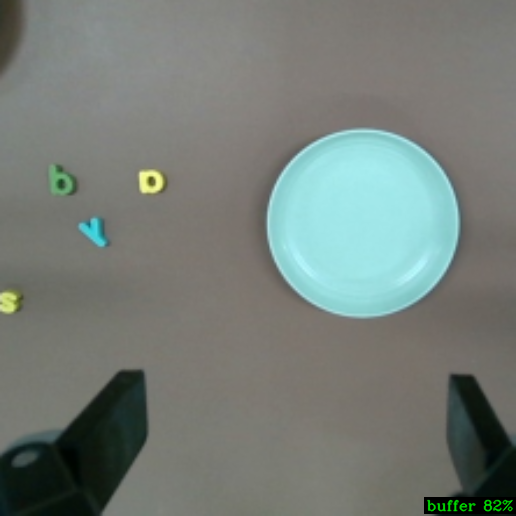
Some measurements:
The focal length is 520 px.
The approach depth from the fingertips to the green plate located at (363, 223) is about thirty-nine centimetres.
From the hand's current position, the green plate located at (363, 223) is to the right.
